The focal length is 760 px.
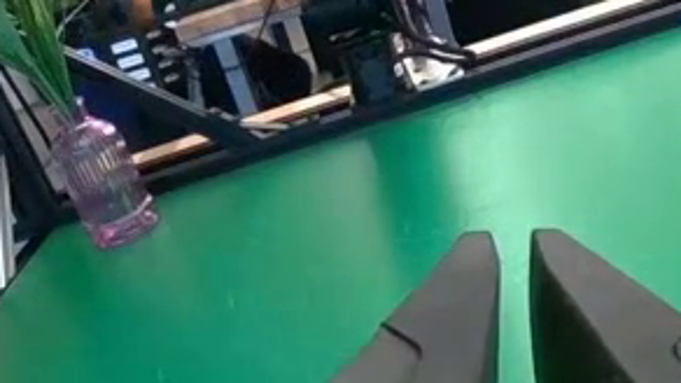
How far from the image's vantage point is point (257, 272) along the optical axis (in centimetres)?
54.6

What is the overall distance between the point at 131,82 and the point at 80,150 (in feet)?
0.33

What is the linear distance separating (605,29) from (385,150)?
271mm

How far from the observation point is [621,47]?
711 mm

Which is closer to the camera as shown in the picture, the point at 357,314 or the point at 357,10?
the point at 357,314

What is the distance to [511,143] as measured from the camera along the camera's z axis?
1.944ft

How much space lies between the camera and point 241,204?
2.215 feet

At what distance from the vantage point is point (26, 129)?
763 millimetres

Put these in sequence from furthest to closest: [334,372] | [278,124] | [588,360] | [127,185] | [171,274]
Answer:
[278,124] > [127,185] > [171,274] > [334,372] > [588,360]

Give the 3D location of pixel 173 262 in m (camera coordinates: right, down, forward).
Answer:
(-0.127, 0.054, 0.610)

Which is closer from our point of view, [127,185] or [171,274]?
[171,274]

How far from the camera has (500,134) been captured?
2.040 ft

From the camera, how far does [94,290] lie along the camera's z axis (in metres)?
0.61

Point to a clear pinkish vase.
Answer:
(108, 185)

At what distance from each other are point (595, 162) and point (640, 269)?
140mm

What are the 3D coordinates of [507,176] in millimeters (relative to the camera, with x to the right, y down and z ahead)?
(122, -11, 544)

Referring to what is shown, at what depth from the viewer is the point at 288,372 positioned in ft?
1.38

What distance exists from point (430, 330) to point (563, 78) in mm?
653
